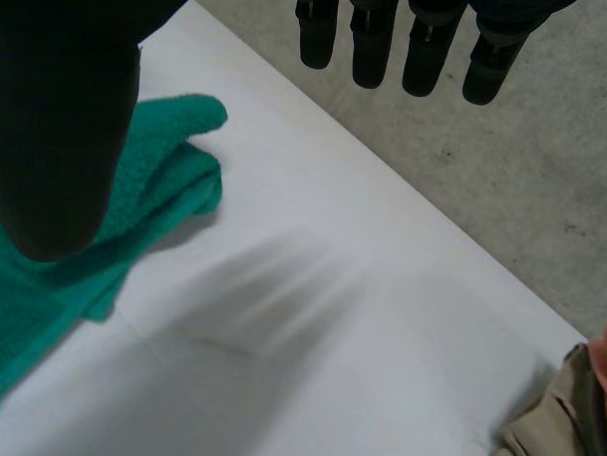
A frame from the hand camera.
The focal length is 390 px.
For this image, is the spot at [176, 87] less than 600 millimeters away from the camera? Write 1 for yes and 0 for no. 1
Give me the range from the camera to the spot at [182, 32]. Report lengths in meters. 0.605 meters
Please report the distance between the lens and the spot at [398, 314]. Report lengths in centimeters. 35.9 centimeters
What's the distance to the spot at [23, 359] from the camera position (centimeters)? 17.6 centimeters
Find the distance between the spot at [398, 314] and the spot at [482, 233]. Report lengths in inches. 13.5 inches
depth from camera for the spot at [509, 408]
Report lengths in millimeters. 346 millimeters
